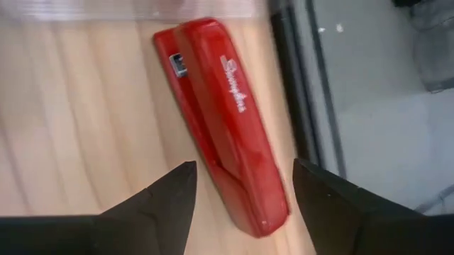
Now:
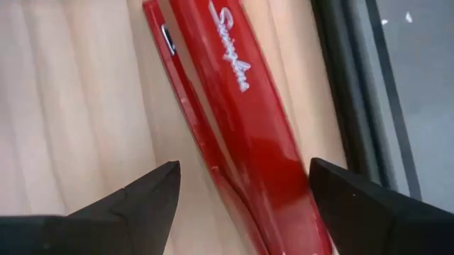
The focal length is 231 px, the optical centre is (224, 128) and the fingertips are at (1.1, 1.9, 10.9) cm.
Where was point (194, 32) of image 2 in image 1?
[212, 76]
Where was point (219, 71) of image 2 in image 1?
[226, 100]
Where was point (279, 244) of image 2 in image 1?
[261, 215]
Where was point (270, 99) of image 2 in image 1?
[255, 118]
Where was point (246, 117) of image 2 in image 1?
[242, 129]
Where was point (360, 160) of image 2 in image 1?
[305, 148]
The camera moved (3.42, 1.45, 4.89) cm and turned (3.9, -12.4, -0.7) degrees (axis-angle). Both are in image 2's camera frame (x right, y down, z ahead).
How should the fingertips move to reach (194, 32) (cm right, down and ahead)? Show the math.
Same point in image 1: (212, 76)
Lens distortion: small
With the camera's turn undone = (212, 76) rotated by (-3.9, 12.4, 0.7) degrees = (263, 92)
Parallax in x = 263 - 194 = 69 px
Pixels from centre = 263 - 224 = 39 px
Depth = (focal length * move right - pixels from centre * move ahead) / parallax = (231 * 3.42 - 39 * 4.89) / 69 = (790.02 - 190.71) / 69 = 599.31 / 69 = 8.7 cm
Right of the camera = (x - centre x) * depth / focal length = (194 - 224) * 8.7 / 231 = -1.1 cm
Down from the camera = (y - centre y) * depth / focal length = (32 - 128) * 8.7 / 231 = -3.6 cm
From the fingertips = (right, down, depth) - fingertips = (-1.1, -3.6, 8.7) - (1.1, 1.9, 10.9) = (-2.2, -5.5, -2.2) cm
Between the fingers? no
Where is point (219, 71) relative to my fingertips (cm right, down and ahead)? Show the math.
Same point in image 1: (226, 100)
Lens distortion: small
With the camera's turn undone = (226, 100) rotated by (-3.9, 12.4, 0.7) degrees = (277, 116)
Parallax in x = 277 - 219 = 58 px
Pixels from centre = 277 - 224 = 53 px
Depth = (focal length * move right - pixels from centre * move ahead) / parallax = (231 * 3.42 - 53 * 4.89) / 58 = (790.02 - 259.17) / 58 = 530.85 / 58 = 9.2 cm
Right of the camera = (x - centre x) * depth / focal length = (219 - 224) * 9.2 / 231 = -0.2 cm
Down from the camera = (y - centre y) * depth / focal length = (71 - 128) * 9.2 / 231 = -2.3 cm
From the fingertips = (right, down, depth) - fingertips = (-0.2, -2.3, 9.2) - (1.1, 1.9, 10.9) = (-1.3, -4.2, -1.7) cm
Between the fingers? no
